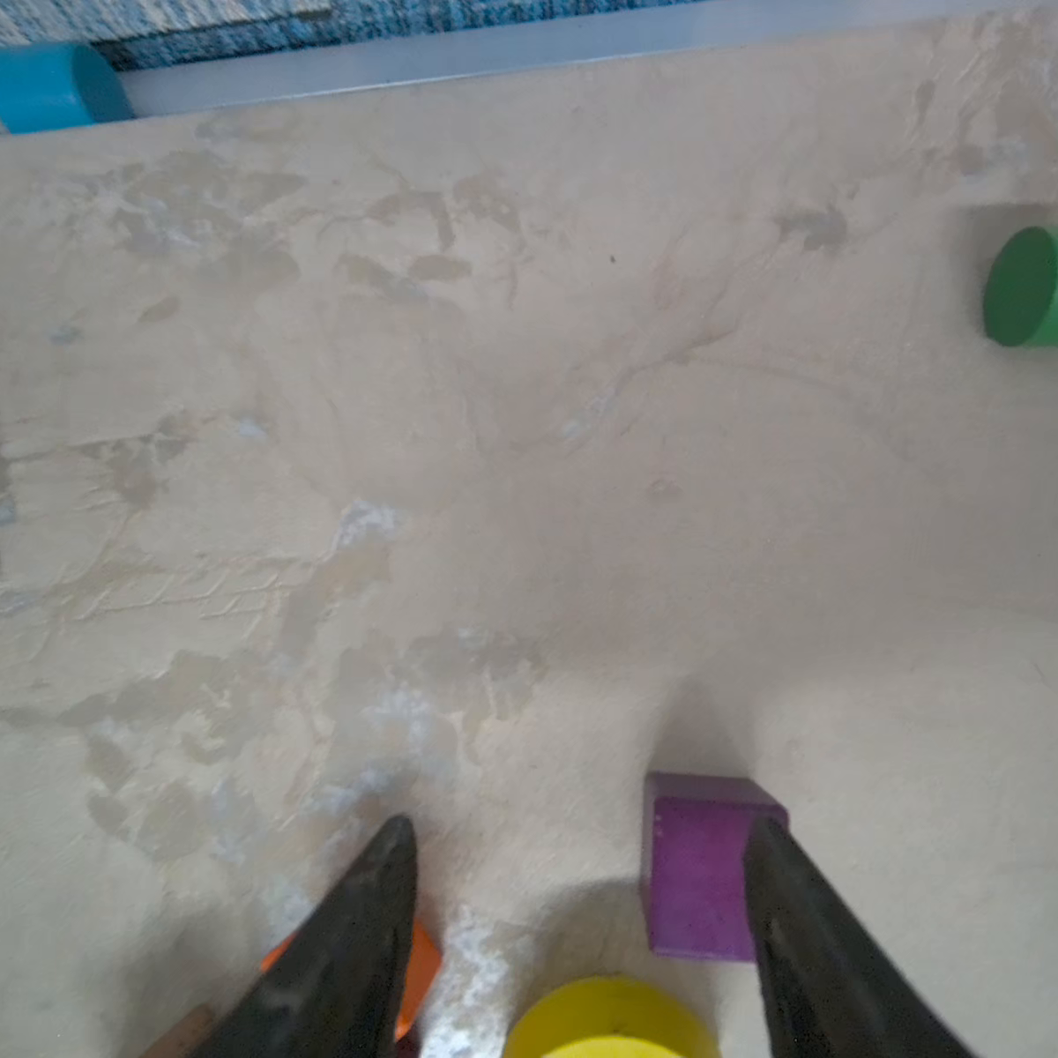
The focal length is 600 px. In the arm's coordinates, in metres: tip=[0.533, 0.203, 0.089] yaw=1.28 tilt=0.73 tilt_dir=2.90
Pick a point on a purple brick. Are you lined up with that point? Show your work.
Purple brick: at (701, 809)
Going straight down, the gripper lands at: (595, 797)
Error right in the picture: about 0.023 m
Error up in the picture: about 0.002 m
Picture right, in the arm's axes = (cos(yaw), sin(yaw)) = (cos(1.28), sin(1.28)) = (0.287, 0.958)
Picture up, in the arm's axes = (-sin(yaw), cos(yaw)) = (-0.958, 0.287)
Move = error right * picture right + error up * picture up = 0.023 * (0.287, 0.958) + 0.002 * (-0.958, 0.287) = (0.005, 0.023) m
Goal = tip + move = (0.533, 0.203) + (0.005, 0.023) = (0.538, 0.226) m
Distance to move = sqrt(0.005^2 + 0.023^2) = 0.024 m
Lined up (within 0.02 m)? 0.024 >= 0.02, so no
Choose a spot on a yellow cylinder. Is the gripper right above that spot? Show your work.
Yellow cylinder: at (601, 1016)
Going straight down, the gripper lands at: (595, 797)
Error right in the picture: about 0.002 m
Error up in the picture: about -0.040 m
Picture right, in the arm's axes = (cos(yaw), sin(yaw)) = (cos(1.28), sin(1.28)) = (0.287, 0.958)
Picture up, in the arm's axes = (-sin(yaw), cos(yaw)) = (-0.958, 0.287)
Move = error right * picture right + error up * picture up = 0.002 * (0.287, 0.958) + (-0.040) * (-0.958, 0.287) = (0.039, -0.010) m
Goal = tip + move = (0.533, 0.203) + (0.039, -0.010) = (0.572, 0.193) m
Distance to move = sqrt(0.039^2 + (-0.010)^2) = 0.040 m
Lined up (within 0.02 m)? 0.040 >= 0.02, so no
